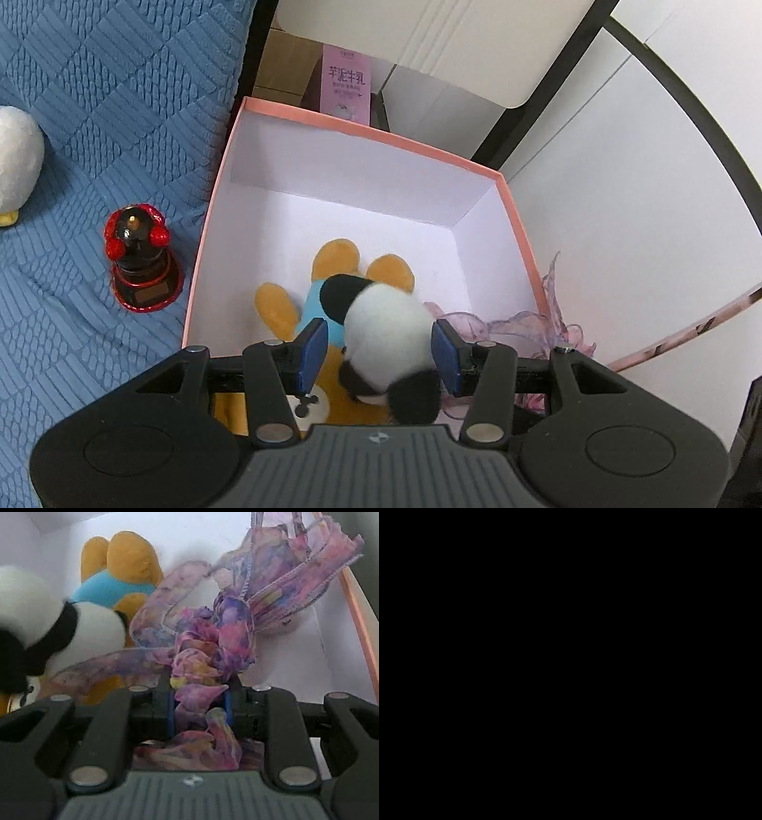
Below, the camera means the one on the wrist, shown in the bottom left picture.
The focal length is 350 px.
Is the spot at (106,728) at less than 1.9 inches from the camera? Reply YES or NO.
NO
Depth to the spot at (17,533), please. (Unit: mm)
Somewhere near 343 millimetres.
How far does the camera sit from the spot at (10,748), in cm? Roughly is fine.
Roughly 7 centimetres from the viewpoint.
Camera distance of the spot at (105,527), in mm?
Depth: 372 millimetres.
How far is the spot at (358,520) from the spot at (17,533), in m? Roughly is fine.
They're about 0.41 metres apart.
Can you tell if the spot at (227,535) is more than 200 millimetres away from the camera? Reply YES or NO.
YES
